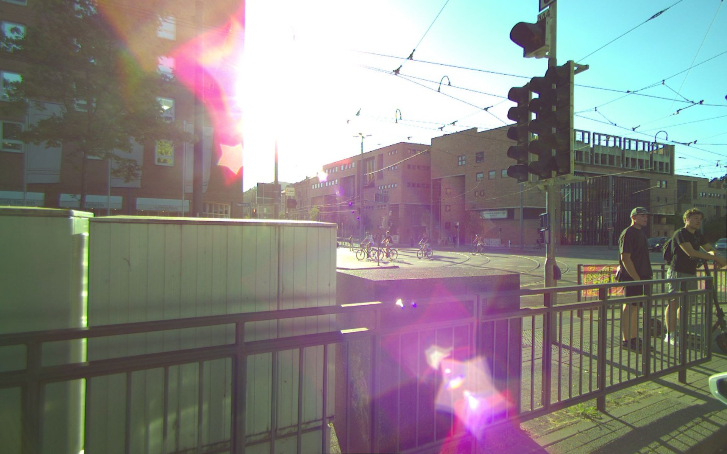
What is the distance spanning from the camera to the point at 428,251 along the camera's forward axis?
2743 cm

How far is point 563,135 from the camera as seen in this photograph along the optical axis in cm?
458

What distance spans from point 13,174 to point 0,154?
1168 mm

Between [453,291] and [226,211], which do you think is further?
[226,211]

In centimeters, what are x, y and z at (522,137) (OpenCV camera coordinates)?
(223, -126, 531)

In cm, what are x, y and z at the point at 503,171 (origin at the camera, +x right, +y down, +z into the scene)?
(202, -82, 546)

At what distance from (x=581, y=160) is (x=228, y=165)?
6350cm

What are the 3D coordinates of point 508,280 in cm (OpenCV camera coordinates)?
(491, 167, 1287)

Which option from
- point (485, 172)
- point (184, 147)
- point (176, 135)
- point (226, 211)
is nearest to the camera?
point (176, 135)

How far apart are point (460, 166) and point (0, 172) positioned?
64.2 meters

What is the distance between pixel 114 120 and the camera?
11517 mm

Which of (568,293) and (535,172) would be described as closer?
(535,172)

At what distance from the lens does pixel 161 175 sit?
25.2 metres

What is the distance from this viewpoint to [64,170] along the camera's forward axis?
2260 centimetres

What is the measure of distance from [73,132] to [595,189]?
72.7m

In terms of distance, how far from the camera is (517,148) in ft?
17.2

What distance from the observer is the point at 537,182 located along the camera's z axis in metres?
5.24

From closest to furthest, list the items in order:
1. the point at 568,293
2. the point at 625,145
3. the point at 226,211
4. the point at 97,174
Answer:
1. the point at 568,293
2. the point at 97,174
3. the point at 226,211
4. the point at 625,145

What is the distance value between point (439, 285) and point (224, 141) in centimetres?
2157

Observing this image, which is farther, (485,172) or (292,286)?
(485,172)

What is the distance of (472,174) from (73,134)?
64.5 metres

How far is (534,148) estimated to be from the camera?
5.01 m

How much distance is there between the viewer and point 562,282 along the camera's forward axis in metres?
12.3
